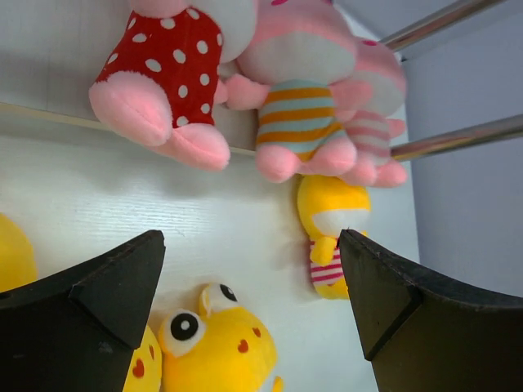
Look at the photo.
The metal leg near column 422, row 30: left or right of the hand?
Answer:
Right.
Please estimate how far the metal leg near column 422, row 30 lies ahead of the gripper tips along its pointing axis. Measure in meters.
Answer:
0.349m.
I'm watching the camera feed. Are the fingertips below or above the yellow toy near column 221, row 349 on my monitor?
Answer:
Above.
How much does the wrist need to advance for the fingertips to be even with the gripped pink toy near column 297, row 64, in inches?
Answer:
7.2in.
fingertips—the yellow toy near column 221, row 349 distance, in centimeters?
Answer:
15.8cm.
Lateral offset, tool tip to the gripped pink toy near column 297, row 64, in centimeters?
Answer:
Right by 3.5cm.
